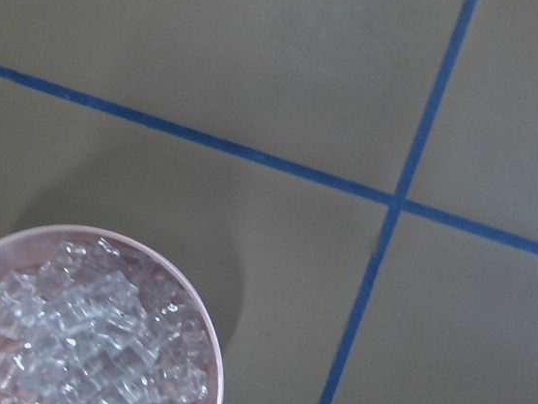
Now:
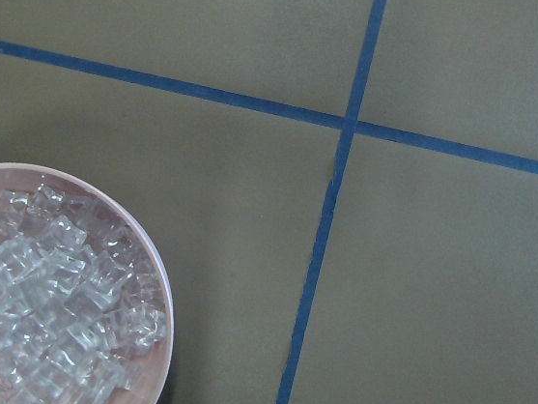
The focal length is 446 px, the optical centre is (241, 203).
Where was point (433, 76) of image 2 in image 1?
[480, 164]
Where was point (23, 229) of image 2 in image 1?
[75, 276]
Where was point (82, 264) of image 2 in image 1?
[133, 321]
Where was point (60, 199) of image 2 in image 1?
[118, 254]
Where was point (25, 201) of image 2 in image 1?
[83, 251]
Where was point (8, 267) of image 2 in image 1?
[61, 316]
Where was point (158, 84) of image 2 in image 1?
[216, 144]
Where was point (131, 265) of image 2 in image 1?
[180, 324]
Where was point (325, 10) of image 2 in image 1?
[384, 90]
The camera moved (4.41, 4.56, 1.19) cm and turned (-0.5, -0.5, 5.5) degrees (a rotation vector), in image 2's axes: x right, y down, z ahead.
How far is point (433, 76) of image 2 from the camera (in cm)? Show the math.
In image 1: (480, 164)
Lens distortion: small
Without the rotation = (480, 164) rotated by (0.5, 0.5, -5.5) degrees = (480, 137)
Parallax in y = 137 - 76 = 61 px
Pixels from centre = 137 - 203 = -66 px
Depth = (focal length * move down - pixels from centre * move ahead) / parallax = (446 * 4.56 - (-66) * 1.19) / 61 = (2033.76 - (-78.54)) / 61 = 2112.3 / 61 = 34.6 cm
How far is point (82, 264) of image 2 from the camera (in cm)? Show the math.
In image 1: (133, 321)
Lens distortion: small
Without the rotation = (133, 321) rotated by (0.5, 0.5, -5.5) degrees = (149, 326)
Parallax in x = 149 - 82 = 67 px
Pixels from centre = 149 - 241 = -92 px
Depth = (focal length * move right - pixels from centre * move ahead) / parallax = (446 * 4.41 - (-92) * 1.19) / 67 = (1966.86 - (-109.48)) / 67 = 2076.34 / 67 = 31.0 cm
